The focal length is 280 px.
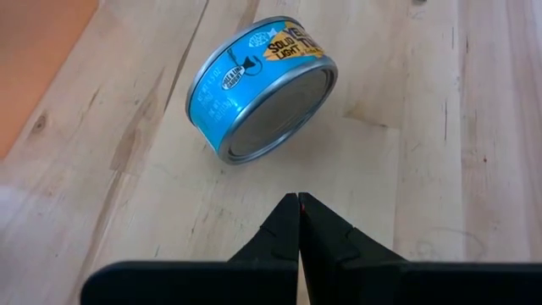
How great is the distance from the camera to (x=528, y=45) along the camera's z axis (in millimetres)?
237

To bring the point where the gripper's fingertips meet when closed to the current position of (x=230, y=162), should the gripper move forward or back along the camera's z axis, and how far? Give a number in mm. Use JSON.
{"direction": "forward", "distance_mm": 45}

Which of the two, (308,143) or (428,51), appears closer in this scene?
(308,143)

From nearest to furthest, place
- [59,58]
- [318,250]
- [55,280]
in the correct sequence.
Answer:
[318,250] → [55,280] → [59,58]

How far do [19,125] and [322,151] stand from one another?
0.215 m

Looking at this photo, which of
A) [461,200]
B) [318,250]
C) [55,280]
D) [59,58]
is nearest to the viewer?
[318,250]

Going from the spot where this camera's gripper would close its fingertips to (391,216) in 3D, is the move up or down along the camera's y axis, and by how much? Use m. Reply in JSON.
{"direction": "down", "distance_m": 0.022}

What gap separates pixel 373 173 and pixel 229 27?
0.545 ft

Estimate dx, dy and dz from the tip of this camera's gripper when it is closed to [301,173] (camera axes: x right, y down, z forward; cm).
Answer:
(0.9, -0.6, 8.1)

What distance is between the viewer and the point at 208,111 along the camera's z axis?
0.129 metres

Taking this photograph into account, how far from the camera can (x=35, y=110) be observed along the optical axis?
0.654 ft

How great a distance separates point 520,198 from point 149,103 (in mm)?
275

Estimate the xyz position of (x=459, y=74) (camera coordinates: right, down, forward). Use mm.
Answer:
(154, -67, 224)

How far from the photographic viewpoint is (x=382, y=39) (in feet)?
0.766

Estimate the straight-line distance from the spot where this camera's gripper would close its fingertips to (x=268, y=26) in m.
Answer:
0.082

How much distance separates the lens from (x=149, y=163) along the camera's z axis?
189mm

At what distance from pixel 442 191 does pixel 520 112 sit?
100 mm

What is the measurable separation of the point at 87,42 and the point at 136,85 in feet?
0.200

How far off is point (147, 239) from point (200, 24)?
17.5 cm

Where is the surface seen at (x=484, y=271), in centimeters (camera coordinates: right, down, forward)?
(2.7, 1.5, 3.5)

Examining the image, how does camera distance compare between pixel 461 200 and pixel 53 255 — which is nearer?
pixel 53 255

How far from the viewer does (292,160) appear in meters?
0.194

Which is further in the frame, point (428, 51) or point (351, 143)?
point (428, 51)

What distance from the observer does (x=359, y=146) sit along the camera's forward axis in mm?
199

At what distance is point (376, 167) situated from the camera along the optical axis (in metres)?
0.194

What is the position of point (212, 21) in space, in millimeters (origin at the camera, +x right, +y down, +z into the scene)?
(-52, -114, 233)

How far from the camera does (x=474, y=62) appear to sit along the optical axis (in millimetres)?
229
